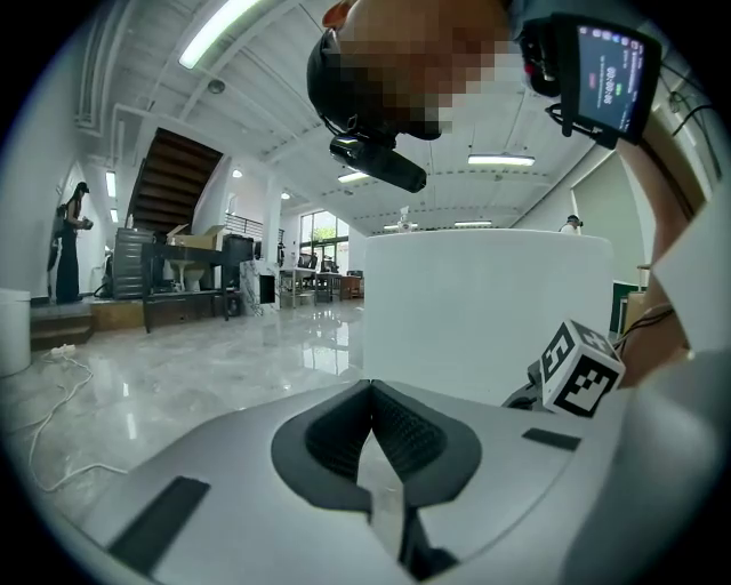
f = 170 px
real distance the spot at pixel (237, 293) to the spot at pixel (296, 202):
436.8 cm
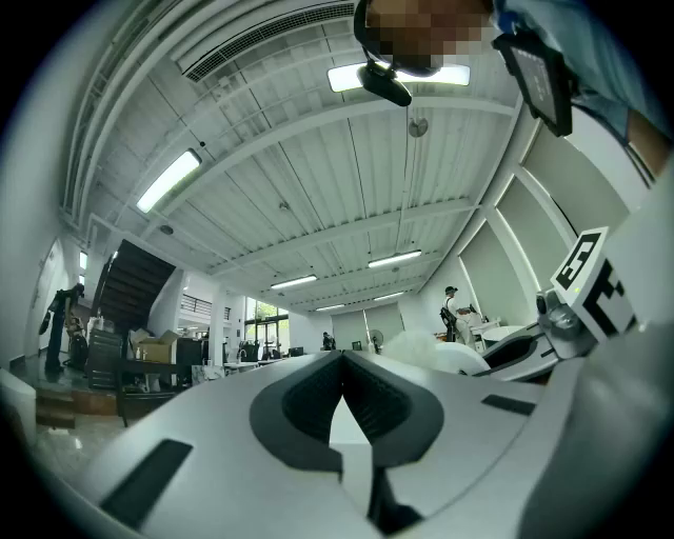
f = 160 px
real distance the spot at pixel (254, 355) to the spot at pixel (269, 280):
231.9 cm
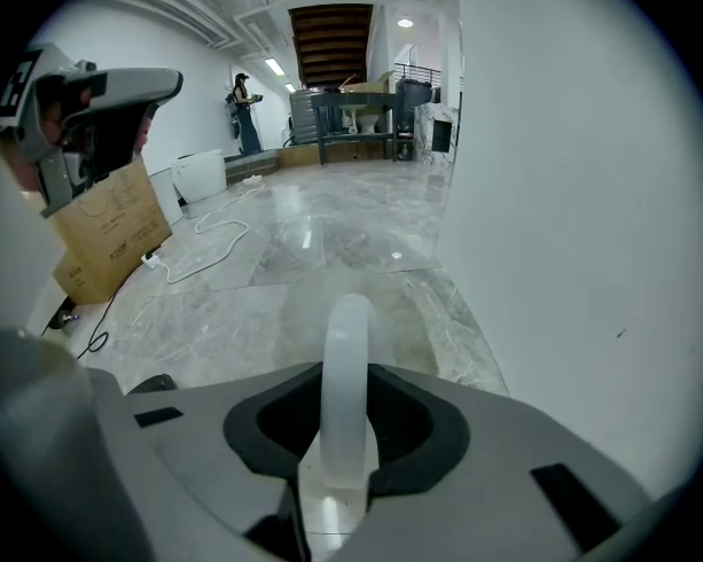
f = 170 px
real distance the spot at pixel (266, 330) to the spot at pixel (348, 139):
261.3 cm
